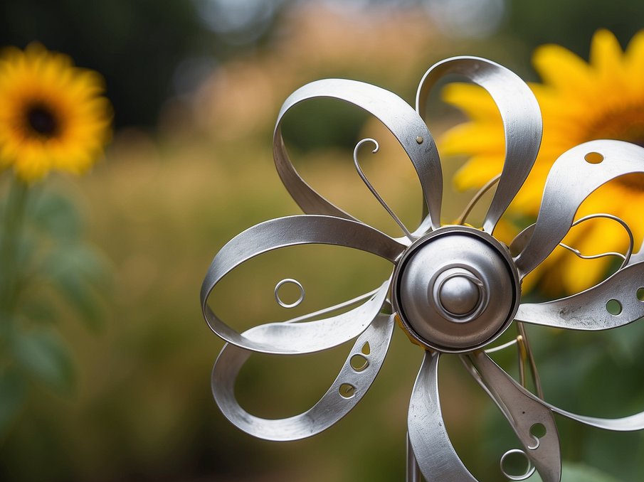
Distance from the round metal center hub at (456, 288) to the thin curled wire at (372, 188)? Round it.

9 cm

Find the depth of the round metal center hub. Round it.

60 cm

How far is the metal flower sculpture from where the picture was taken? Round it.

60 cm

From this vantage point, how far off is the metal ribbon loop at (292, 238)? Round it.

62 cm

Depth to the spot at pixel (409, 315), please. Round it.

62 cm

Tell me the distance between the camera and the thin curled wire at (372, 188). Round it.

66 cm

